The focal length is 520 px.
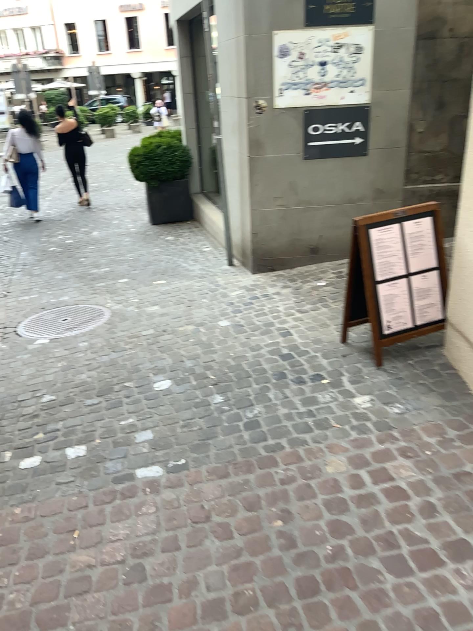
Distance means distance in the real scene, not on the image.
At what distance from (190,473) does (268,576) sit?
67 centimetres

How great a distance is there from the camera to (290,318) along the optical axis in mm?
3795

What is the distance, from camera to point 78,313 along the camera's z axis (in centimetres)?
439

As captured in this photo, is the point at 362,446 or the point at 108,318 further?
the point at 108,318

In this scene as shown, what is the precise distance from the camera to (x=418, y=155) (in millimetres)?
4527

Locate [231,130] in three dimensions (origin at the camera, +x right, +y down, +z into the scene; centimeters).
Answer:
(-3, -160, 472)

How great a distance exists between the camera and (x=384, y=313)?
2.99 metres

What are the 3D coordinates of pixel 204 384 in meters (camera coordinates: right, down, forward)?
(-0.18, 0.44, 3.04)

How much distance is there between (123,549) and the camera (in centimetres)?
194

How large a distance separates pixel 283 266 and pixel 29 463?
10.0ft

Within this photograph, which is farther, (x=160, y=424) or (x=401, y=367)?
(x=401, y=367)

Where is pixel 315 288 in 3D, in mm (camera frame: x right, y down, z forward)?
(663, -167, 4352)

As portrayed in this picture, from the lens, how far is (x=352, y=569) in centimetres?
175

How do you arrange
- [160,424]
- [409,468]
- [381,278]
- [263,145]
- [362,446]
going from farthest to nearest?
[263,145]
[381,278]
[160,424]
[362,446]
[409,468]

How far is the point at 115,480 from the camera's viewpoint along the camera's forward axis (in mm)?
2309

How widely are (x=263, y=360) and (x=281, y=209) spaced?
76.7 inches

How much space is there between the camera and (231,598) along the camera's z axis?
169cm

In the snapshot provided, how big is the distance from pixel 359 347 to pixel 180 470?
1.44 metres

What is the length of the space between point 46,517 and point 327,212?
11.6 ft

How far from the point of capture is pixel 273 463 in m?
2.33

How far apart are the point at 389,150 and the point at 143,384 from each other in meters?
3.00

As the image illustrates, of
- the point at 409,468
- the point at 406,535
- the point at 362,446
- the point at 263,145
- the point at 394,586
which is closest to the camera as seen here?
the point at 394,586

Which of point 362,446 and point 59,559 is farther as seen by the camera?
point 362,446
